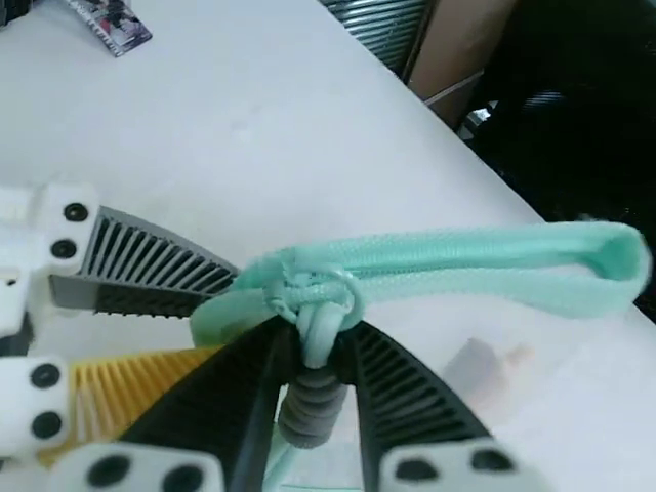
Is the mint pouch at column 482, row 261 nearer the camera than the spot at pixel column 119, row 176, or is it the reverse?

the mint pouch at column 482, row 261

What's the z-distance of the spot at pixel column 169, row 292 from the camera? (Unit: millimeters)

153 millimeters

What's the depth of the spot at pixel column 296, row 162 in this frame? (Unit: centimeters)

41.8 centimeters

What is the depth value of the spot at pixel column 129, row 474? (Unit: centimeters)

7.1 centimeters

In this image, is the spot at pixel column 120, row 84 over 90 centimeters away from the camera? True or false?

false

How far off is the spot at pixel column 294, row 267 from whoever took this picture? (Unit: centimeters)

12.3 centimeters

